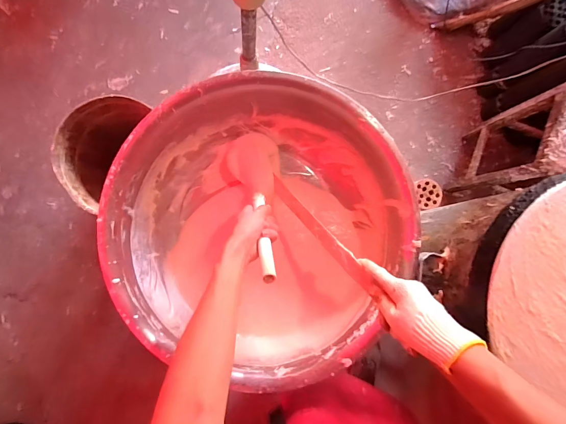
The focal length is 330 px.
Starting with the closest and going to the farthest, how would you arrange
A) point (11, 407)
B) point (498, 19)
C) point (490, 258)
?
point (490, 258) → point (11, 407) → point (498, 19)

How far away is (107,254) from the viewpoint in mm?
522

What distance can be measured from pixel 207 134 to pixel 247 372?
0.446m

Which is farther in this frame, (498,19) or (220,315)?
(498,19)

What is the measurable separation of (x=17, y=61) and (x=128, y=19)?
451 millimetres

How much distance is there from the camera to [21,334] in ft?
3.617

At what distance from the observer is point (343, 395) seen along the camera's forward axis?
651mm

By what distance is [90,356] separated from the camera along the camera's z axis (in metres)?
1.107

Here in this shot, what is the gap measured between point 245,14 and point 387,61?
2.805 feet

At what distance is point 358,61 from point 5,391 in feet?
5.783

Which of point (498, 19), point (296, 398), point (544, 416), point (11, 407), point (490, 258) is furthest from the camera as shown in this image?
point (498, 19)

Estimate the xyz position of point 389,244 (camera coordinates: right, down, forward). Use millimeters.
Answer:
(191, 59, 601)

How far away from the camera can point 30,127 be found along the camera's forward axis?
119.4 centimetres

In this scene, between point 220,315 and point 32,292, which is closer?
point 220,315

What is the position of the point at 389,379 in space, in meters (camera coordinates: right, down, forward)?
(0.397, 0.630, 1.246)

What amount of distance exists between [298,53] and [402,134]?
0.522 m

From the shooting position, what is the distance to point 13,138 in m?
1.184

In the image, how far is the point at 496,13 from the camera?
1224 mm

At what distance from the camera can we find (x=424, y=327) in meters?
0.386

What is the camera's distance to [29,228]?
113.6 centimetres

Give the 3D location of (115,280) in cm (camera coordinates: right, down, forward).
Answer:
(-27.4, 11.2, 51.7)

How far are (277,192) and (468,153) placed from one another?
1011 mm
